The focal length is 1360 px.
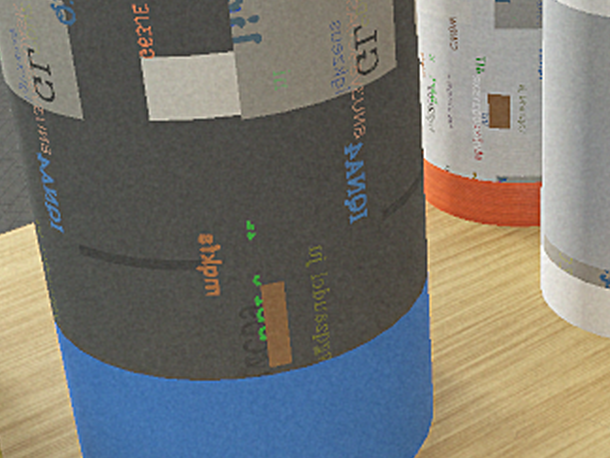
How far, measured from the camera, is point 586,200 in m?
0.340

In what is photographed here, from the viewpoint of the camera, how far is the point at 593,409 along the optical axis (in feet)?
1.071

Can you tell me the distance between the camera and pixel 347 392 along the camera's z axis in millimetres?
290

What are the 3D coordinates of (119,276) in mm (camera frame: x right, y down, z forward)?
(-37, 10, 274)

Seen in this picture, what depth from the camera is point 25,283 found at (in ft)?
1.329

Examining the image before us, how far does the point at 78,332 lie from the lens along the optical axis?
0.292 meters

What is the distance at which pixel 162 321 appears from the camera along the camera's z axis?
276mm

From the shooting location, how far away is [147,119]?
254 millimetres

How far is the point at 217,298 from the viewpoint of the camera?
0.889 ft

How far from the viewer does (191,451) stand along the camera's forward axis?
29.1 centimetres

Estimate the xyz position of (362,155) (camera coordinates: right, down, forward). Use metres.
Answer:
(0.011, -0.015, 0.269)
